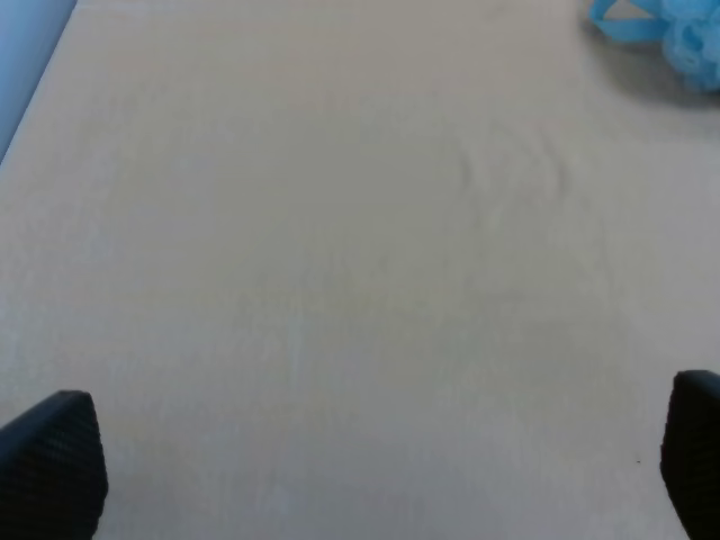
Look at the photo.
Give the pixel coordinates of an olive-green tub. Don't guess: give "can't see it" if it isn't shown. can't see it
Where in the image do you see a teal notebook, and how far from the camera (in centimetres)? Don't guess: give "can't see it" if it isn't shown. can't see it
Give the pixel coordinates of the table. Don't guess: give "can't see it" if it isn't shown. (339, 225)
